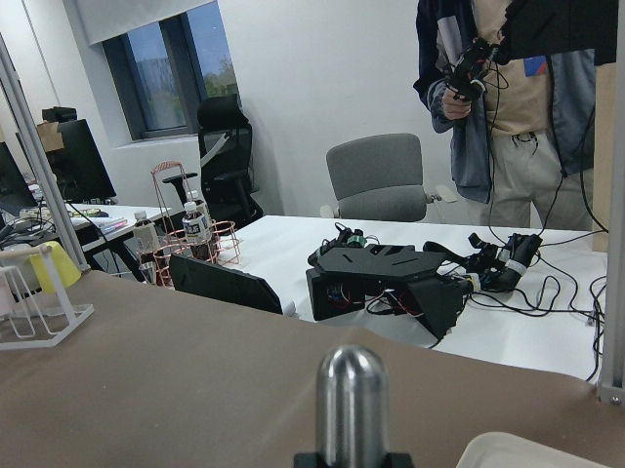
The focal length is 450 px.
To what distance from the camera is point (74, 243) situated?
114.7 cm

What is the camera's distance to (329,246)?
102.3 centimetres

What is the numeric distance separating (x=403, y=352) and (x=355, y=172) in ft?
5.09

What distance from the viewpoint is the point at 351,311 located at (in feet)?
3.12

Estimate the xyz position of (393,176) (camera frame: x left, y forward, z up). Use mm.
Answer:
(-372, 2117, 261)

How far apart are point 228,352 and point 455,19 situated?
1056 millimetres

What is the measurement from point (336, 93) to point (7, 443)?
241.6cm

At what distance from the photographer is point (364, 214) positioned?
2.11 m

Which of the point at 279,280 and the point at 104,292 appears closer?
the point at 104,292

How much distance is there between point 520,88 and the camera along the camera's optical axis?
4.174ft

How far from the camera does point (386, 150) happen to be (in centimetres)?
208.6

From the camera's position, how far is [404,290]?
2.636 ft

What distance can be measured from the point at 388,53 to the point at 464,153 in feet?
4.11

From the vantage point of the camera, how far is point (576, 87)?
1.23m

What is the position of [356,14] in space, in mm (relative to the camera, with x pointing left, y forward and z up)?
(-233, 2438, 1181)

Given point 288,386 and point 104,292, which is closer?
point 288,386

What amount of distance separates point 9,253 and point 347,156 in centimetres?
149.2

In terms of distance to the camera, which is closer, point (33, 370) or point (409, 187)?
point (33, 370)

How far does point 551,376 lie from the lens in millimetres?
529

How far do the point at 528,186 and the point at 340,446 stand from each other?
141.0 cm

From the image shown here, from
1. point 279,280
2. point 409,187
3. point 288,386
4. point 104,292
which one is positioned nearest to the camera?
point 288,386

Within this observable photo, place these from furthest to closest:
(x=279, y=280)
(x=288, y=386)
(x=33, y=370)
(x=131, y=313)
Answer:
1. (x=279, y=280)
2. (x=131, y=313)
3. (x=33, y=370)
4. (x=288, y=386)

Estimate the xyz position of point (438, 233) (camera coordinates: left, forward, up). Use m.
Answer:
(-0.346, 1.248, -0.003)
